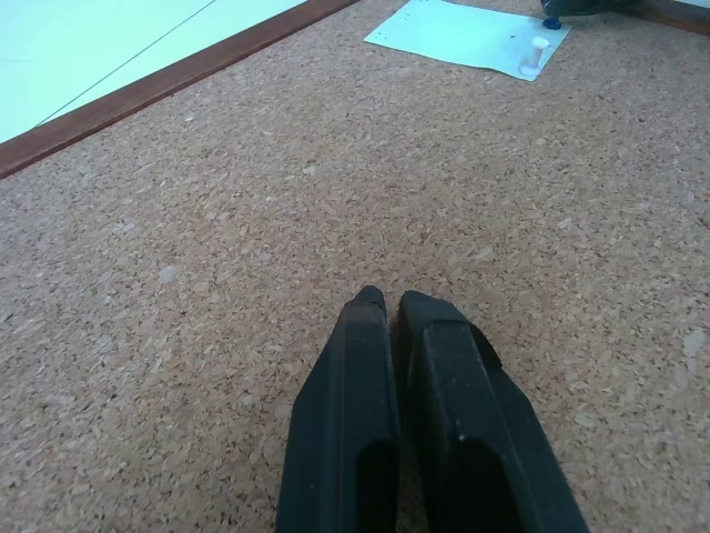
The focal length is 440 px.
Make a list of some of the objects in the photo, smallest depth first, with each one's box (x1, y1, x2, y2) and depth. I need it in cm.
1. white push pin: [520, 37, 549, 78], 16.4 cm
2. blue push pin: [542, 17, 561, 30], 18.3 cm
3. white paper sheet: [365, 0, 570, 81], 18.7 cm

